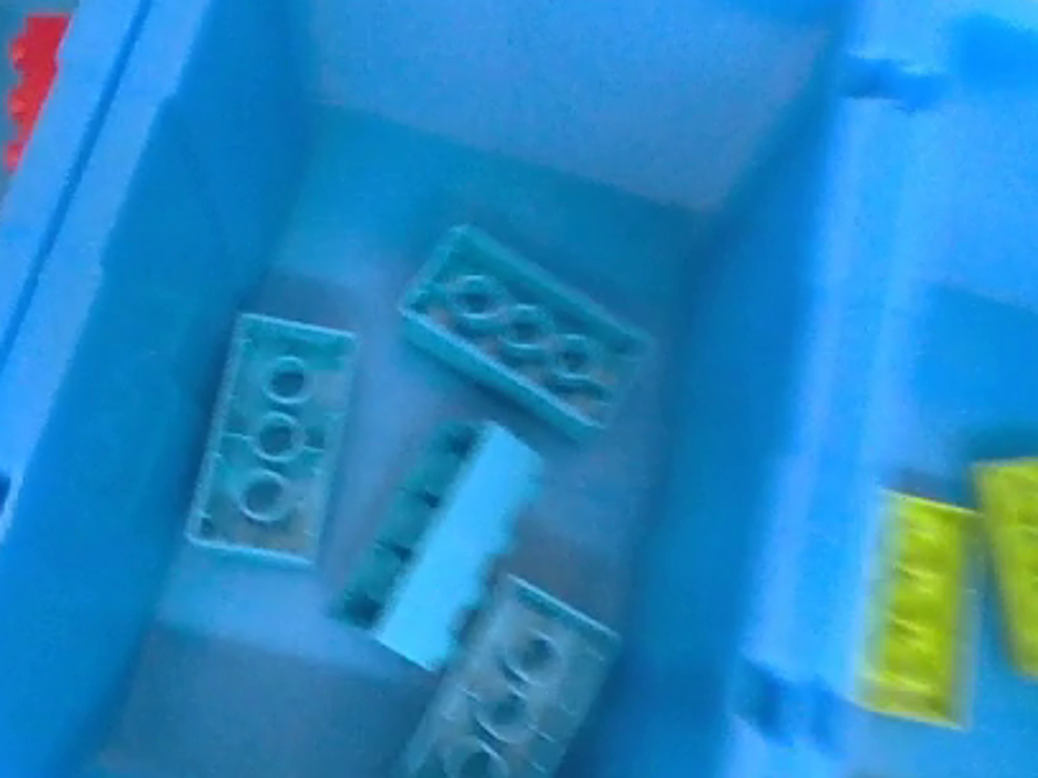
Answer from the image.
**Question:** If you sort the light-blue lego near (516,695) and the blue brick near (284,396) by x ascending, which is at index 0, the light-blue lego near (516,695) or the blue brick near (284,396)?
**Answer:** the blue brick

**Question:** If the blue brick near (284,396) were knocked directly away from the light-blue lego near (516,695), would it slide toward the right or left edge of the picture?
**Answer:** left

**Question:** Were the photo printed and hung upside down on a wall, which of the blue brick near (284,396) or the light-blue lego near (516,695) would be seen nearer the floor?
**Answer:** the blue brick

